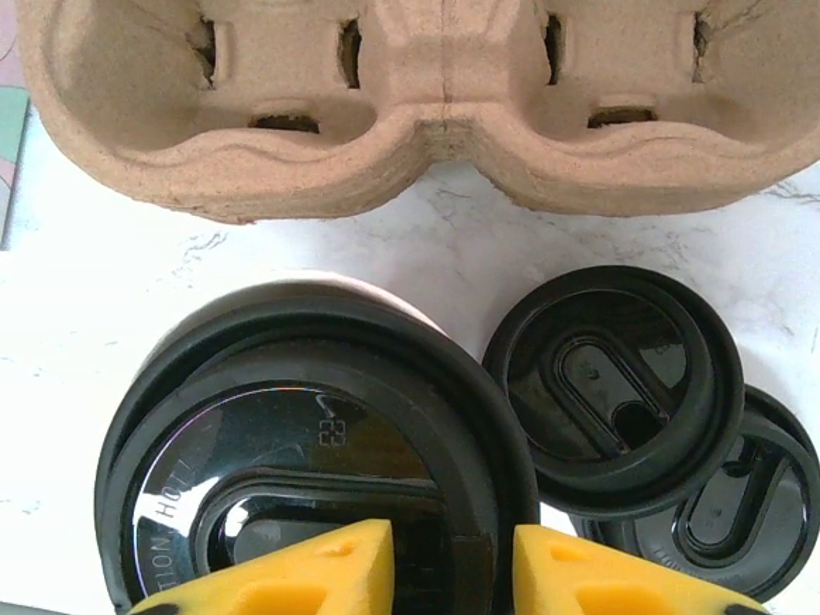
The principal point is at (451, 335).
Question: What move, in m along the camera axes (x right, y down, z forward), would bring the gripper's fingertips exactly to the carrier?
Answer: (-0.004, -0.100, 0.054)

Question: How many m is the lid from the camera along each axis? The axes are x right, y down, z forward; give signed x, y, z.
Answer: (-0.030, 0.020, 0.099)

